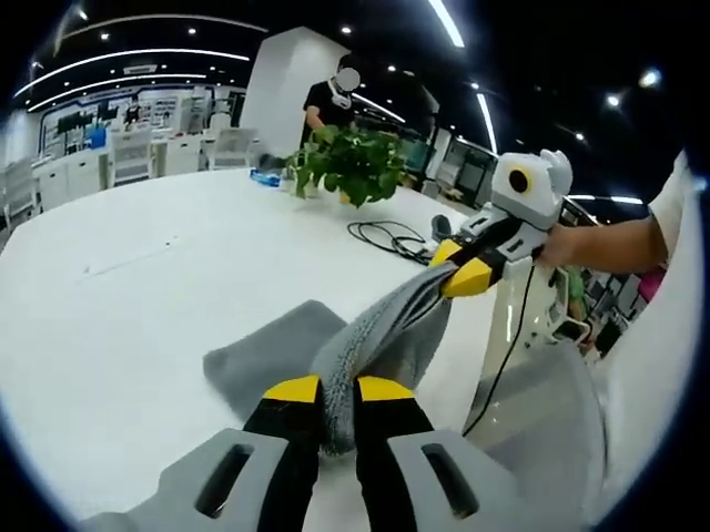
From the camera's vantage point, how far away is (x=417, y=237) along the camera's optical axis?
0.787 m

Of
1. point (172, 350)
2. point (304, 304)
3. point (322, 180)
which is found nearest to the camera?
point (172, 350)

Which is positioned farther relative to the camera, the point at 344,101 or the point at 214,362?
the point at 344,101

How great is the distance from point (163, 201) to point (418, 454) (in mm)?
810

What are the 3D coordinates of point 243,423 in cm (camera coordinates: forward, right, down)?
(18.9, -10.9, 16.0)

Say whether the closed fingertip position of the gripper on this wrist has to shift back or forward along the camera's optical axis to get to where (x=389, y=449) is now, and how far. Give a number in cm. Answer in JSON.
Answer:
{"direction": "back", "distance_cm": 7.1}

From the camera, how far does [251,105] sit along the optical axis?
2.971m

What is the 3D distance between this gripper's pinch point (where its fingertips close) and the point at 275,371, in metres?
0.172

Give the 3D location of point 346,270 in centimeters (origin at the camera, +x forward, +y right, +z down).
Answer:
(49.1, -0.4, 0.1)

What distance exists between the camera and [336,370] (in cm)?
10.7

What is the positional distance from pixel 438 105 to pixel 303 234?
6.344ft

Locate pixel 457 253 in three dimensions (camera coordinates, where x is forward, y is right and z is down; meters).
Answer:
(0.213, 0.107, -0.017)

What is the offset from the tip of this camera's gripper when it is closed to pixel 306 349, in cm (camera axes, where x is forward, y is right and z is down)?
(17.0, -5.3, 5.4)

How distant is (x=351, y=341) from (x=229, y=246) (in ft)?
1.375

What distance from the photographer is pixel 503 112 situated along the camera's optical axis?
2999mm

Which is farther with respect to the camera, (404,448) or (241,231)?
(241,231)

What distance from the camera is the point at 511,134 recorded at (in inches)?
138.78

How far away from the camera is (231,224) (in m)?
0.524

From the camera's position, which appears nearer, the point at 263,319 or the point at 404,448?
the point at 404,448

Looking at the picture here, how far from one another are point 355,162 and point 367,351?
625 millimetres

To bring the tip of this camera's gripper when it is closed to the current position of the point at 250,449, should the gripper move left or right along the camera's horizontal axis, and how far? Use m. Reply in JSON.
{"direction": "left", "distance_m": 0.027}

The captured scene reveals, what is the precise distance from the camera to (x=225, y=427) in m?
0.177

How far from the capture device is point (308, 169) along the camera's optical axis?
0.674m

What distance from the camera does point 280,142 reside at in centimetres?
287.0

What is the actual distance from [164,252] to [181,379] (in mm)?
290

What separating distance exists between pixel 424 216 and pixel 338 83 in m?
1.179

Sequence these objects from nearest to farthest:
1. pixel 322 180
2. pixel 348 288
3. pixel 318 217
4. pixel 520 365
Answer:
pixel 348 288, pixel 318 217, pixel 322 180, pixel 520 365
